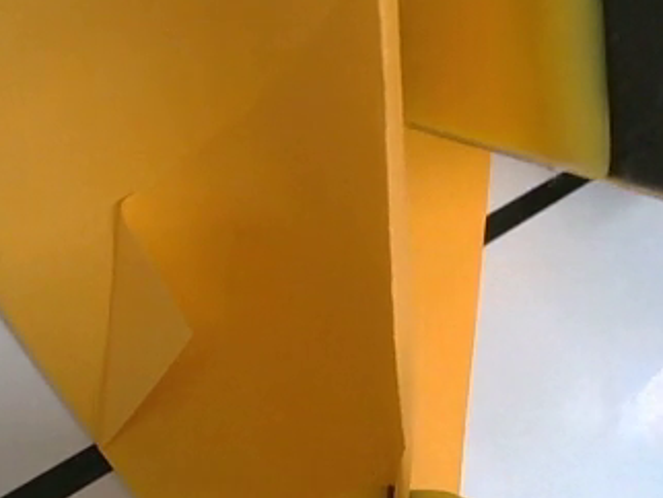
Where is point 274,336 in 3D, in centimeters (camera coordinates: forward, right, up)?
(10.5, -0.7, -1.1)

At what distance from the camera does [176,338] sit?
10.7 cm

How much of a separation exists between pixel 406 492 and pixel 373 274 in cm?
2.8

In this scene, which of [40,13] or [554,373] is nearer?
[40,13]

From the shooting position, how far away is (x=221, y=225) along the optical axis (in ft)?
0.35

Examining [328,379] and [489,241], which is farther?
[489,241]

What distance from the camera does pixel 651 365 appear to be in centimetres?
13.8

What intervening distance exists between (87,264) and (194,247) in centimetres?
1.3

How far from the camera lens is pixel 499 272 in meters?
0.13

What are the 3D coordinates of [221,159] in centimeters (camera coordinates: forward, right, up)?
(11.0, -1.5, 1.2)

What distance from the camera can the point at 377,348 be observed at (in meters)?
0.10

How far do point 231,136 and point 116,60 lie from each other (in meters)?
0.02

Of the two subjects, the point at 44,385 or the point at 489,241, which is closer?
the point at 44,385

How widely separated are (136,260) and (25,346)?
17 mm

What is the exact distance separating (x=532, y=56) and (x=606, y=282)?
7.4 cm

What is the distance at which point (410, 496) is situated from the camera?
0.09m

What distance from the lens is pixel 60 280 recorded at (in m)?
0.10

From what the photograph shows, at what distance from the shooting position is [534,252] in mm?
132

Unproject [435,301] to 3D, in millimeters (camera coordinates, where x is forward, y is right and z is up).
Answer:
(120, 15, -8)

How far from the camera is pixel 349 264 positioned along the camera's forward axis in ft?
0.34
